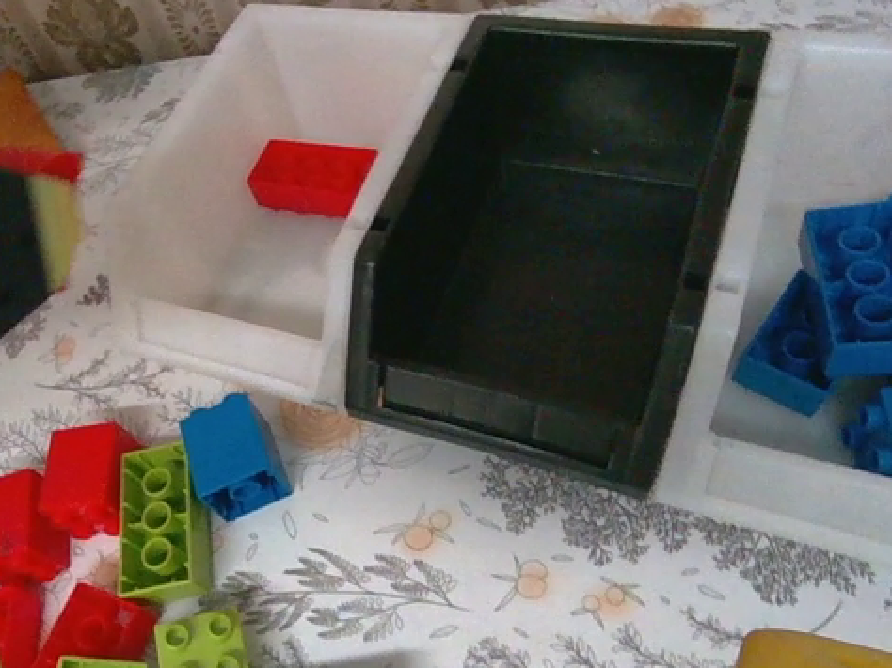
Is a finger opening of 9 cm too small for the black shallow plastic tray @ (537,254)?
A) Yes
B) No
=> A)
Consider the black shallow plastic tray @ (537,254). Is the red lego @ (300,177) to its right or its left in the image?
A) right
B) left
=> B)
